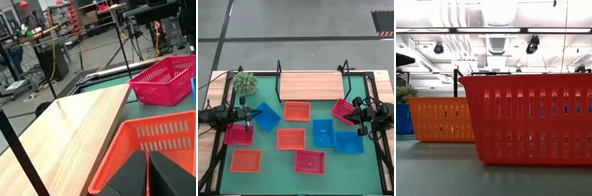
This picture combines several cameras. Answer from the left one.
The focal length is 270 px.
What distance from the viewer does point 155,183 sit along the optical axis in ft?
0.273

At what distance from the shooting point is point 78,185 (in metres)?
0.371

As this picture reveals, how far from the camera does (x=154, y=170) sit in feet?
0.278

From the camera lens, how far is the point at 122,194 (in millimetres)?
67

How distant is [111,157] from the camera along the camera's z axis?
368mm
